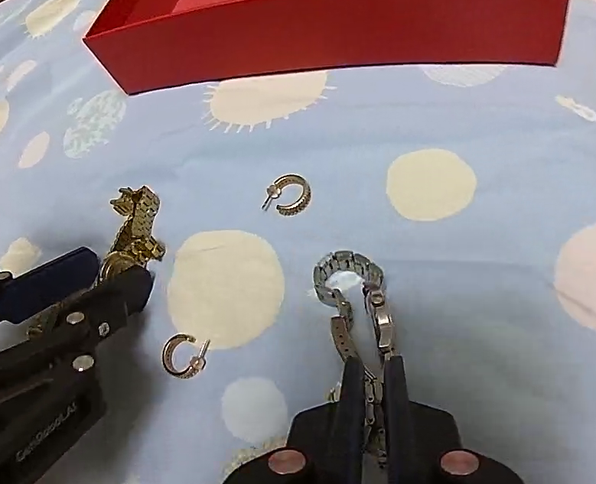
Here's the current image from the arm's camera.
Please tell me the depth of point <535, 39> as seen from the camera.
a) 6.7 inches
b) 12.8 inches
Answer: a)
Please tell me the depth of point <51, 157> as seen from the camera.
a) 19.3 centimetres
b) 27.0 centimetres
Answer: b)
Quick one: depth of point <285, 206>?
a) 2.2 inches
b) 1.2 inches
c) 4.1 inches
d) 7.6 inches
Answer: d)
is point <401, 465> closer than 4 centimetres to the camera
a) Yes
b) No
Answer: b)
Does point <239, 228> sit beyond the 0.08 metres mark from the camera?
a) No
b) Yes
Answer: b)
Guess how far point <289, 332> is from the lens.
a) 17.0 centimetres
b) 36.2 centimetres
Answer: a)
